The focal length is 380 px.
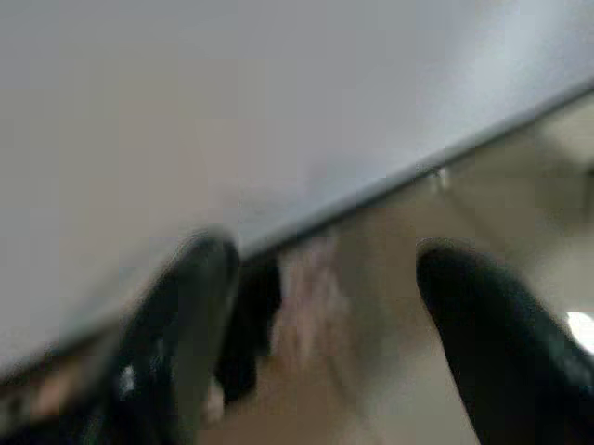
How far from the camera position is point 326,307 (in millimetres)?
851

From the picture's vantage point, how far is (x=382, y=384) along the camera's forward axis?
2.737ft

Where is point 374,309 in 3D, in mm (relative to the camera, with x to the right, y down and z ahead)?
(167, 200, 873)

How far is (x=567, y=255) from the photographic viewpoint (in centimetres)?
91.4

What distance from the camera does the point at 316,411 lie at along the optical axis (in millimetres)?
821

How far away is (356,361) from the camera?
2.774ft

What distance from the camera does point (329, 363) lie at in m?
0.839

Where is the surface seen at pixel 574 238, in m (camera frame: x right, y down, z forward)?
(0.676, 0.041, 0.939)

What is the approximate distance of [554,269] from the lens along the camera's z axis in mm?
893

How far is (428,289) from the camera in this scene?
0.102 m

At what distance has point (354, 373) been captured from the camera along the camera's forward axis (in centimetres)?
83.9

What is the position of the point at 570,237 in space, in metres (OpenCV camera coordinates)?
(0.665, 0.039, 0.940)
